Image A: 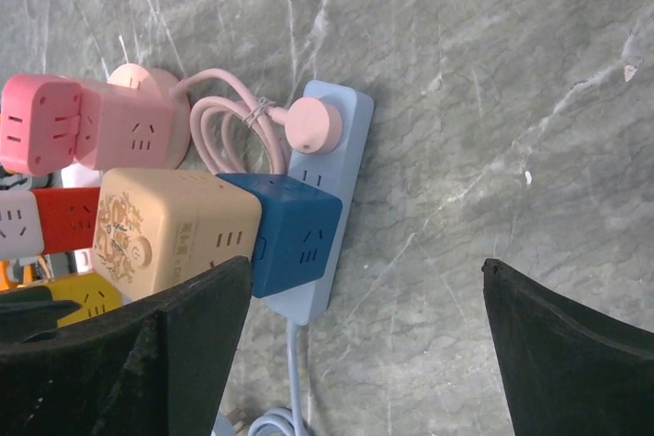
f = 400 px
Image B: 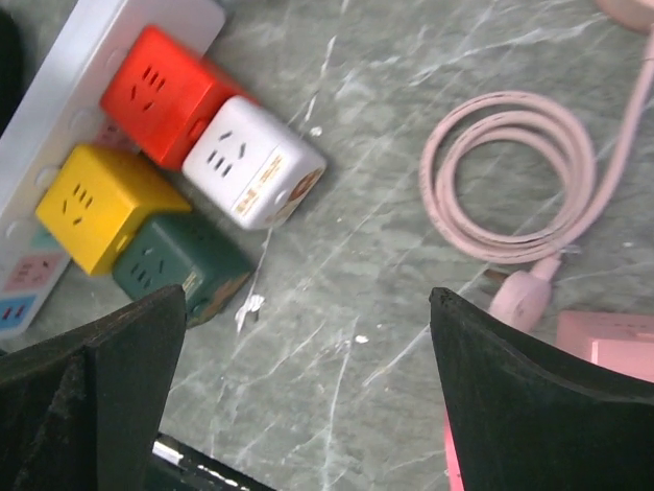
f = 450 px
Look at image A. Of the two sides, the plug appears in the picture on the left.
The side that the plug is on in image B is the left.
